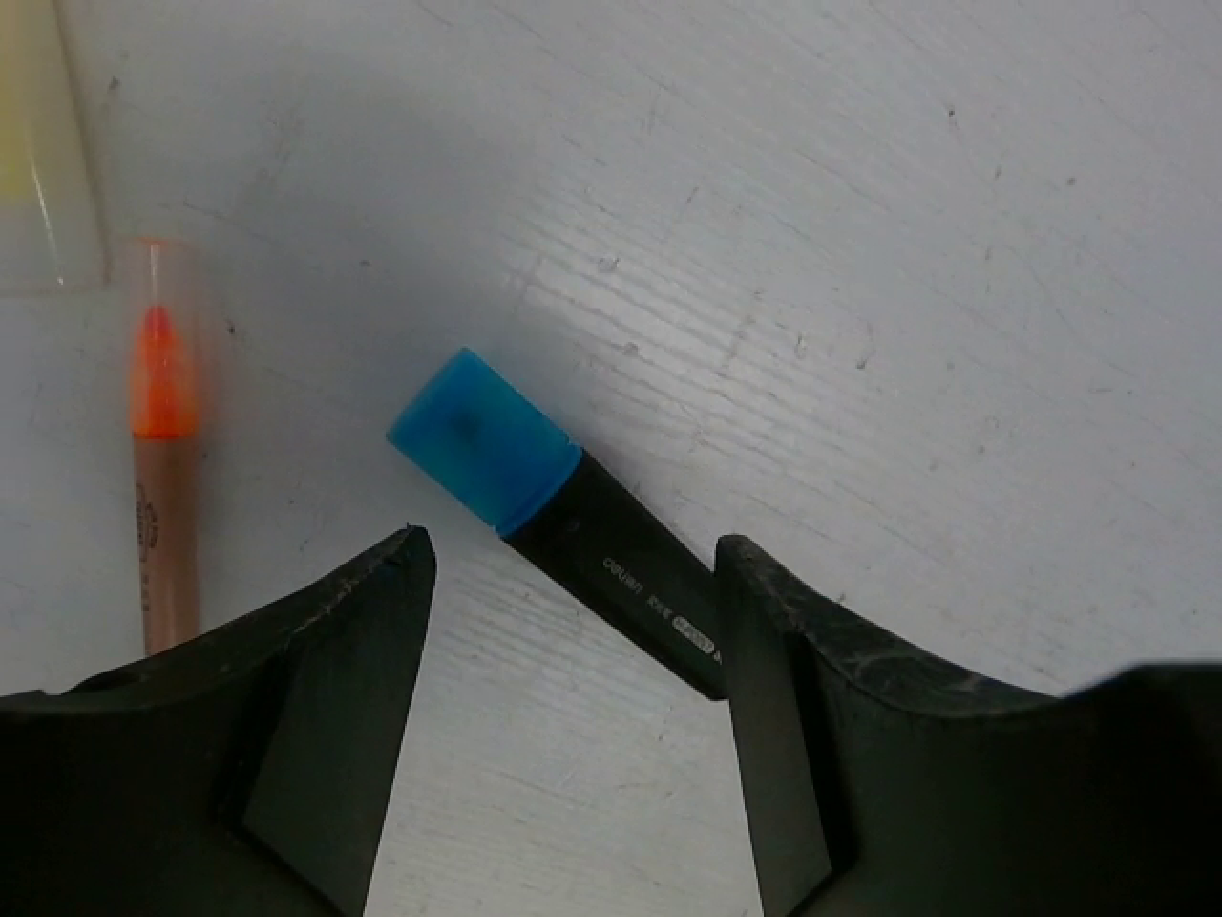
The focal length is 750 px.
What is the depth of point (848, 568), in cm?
19.8
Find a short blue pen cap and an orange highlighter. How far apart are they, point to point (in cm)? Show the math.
Short blue pen cap: at (472, 434), depth ≈ 16.3 cm
Orange highlighter: at (163, 362), depth ≈ 15.6 cm
Difference in the image plane ≈ 6.6 cm
Depth difference = 16.3 − 15.6 = 0.7 cm
Total distance = √(difference in the image plane² + depth difference²) = √(6.6² + 0.7²) = 6.6 cm
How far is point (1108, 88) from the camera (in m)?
0.176
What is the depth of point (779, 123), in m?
0.166
